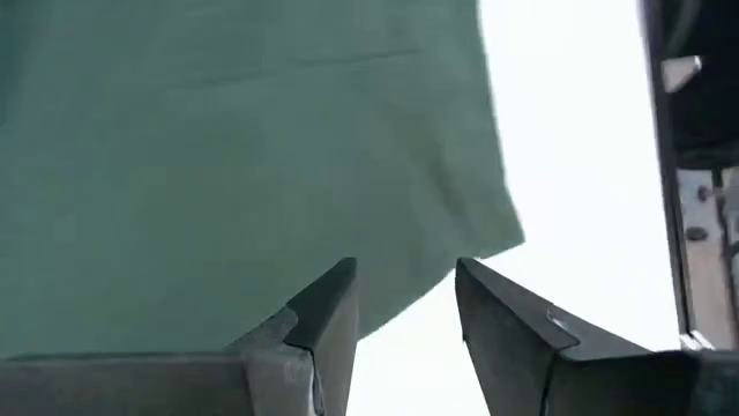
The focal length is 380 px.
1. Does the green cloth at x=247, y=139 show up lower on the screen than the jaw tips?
No
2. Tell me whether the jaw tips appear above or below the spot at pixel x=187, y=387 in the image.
Above
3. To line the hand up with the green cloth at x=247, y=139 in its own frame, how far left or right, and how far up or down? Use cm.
Left by 7.2cm and up by 2.6cm
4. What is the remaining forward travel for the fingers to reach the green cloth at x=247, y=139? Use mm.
89mm
